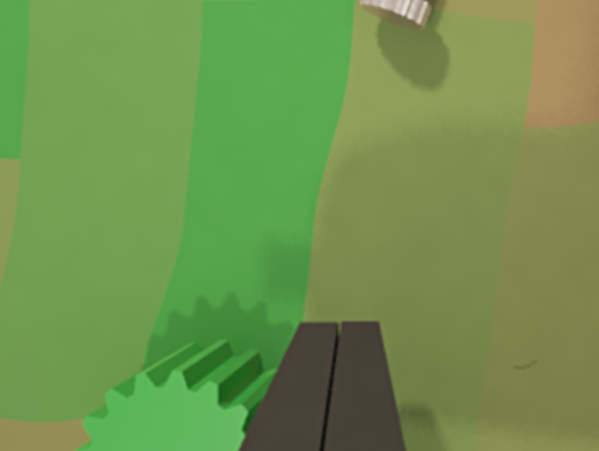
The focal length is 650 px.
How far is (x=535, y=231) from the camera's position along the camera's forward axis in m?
0.131

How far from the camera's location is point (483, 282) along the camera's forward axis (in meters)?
0.135

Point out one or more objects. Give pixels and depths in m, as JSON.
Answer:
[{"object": "gear", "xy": [159, 433], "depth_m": 0.133}]

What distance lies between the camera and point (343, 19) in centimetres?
13.9

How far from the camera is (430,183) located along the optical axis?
0.448ft

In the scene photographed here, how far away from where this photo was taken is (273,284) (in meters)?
0.148

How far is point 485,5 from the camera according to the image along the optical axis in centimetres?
13.0

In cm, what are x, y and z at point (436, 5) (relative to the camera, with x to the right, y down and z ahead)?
(3.0, -4.7, 13.3)

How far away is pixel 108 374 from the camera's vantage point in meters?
0.162

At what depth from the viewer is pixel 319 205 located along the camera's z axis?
14.4 centimetres
